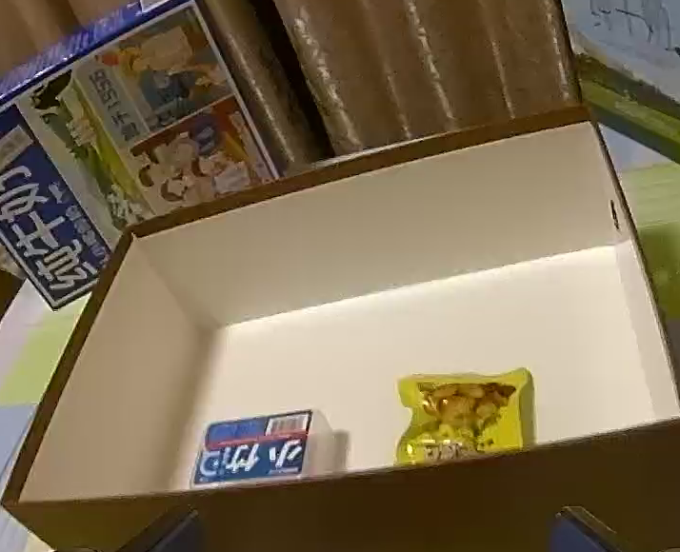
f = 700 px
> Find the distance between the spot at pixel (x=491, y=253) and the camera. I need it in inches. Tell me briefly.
Roughly 19.6 in.
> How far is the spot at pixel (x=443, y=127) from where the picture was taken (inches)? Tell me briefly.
About 64.2 in.
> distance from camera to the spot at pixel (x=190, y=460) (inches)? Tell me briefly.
I'd say 19.0 in.
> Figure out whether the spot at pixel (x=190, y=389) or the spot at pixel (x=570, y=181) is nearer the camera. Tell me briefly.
The spot at pixel (x=570, y=181) is closer to the camera.
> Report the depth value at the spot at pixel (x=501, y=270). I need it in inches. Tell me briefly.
19.8 in from the camera.
